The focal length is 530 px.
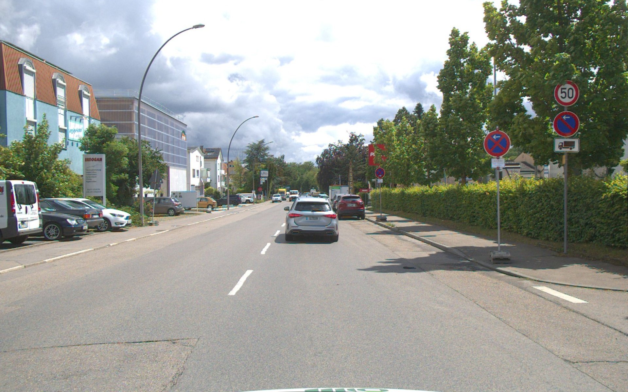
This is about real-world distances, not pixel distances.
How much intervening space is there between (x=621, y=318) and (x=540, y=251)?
6.85 metres

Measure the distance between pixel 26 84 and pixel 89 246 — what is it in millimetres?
23137

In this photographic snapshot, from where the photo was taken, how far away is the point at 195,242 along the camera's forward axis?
18247 mm

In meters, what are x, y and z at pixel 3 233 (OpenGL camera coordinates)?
(-9.38, -1.16, -15.70)

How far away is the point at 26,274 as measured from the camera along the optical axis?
38.4 ft

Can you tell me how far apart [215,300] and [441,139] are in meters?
17.2

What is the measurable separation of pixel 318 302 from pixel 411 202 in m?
27.3

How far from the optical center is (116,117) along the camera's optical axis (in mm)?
64247

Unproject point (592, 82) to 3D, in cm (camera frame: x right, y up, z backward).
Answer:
(803, 309, -1549)

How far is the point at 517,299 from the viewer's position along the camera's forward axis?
7999 millimetres

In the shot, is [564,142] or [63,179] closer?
[564,142]

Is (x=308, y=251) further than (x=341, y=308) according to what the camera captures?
Yes

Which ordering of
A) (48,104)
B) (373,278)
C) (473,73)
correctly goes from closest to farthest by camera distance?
(373,278)
(473,73)
(48,104)

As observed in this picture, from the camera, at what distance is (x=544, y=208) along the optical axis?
1508 centimetres

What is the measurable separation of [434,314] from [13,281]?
845cm

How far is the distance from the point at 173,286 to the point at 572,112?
993cm

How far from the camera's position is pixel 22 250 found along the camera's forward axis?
1594 centimetres

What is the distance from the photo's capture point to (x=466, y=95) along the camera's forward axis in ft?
82.2

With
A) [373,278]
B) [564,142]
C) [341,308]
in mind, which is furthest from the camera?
[564,142]

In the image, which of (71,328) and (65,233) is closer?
(71,328)

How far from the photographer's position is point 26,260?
13866 mm

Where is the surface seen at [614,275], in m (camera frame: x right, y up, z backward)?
(5.45, -1.46, -9.74)

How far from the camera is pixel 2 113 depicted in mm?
32804
